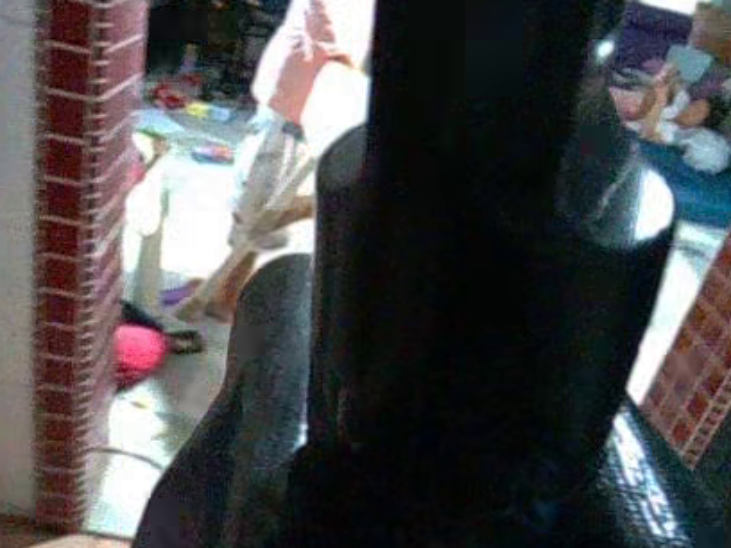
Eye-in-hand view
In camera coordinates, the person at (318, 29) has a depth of 48.4 inches.
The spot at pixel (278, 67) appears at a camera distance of 50.6 inches.
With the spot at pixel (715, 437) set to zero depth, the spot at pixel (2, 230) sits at -6.7 inches.
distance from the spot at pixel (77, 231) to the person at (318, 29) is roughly 23.3 inches
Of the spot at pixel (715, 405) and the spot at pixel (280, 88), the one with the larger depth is the spot at pixel (280, 88).
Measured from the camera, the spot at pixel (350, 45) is 47.4 inches away.
